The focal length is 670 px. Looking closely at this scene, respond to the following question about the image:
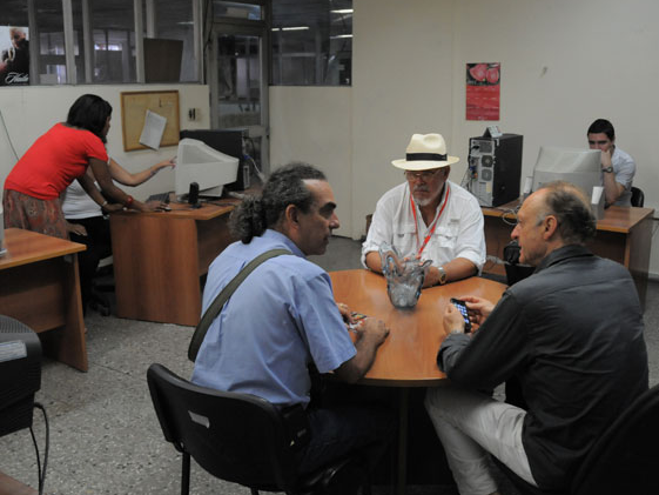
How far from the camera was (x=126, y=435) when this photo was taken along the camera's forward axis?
2.84 meters

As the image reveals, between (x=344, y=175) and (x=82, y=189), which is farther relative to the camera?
(x=344, y=175)

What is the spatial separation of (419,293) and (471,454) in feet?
1.88

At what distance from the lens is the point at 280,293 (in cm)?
165

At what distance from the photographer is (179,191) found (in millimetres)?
4252

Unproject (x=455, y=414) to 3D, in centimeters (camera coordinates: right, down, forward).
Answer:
(38, 51, 205)

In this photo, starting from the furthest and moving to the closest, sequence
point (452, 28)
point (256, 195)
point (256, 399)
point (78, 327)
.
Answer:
point (452, 28) > point (78, 327) > point (256, 195) > point (256, 399)

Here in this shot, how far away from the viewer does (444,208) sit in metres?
2.97

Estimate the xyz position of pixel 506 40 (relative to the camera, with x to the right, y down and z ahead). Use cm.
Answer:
(139, -162, 527)

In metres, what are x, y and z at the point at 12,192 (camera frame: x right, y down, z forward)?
(-1.79, -0.31, 3.81)

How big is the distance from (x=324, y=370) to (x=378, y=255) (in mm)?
1208

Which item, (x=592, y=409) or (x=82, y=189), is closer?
(x=592, y=409)

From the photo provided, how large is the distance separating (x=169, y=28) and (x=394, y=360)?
4470mm

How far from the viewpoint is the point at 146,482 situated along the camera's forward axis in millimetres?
2512

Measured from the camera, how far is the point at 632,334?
166 centimetres

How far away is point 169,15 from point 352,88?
5.54 ft

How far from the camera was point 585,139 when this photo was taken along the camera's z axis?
5.04 m

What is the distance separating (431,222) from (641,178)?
2.64m

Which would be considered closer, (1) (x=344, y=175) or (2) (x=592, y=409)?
(2) (x=592, y=409)

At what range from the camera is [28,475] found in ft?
8.40

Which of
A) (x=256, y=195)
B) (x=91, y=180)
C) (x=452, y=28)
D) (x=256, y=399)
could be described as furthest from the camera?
(x=452, y=28)

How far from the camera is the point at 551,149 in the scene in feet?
13.1

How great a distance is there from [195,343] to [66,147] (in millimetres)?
2456
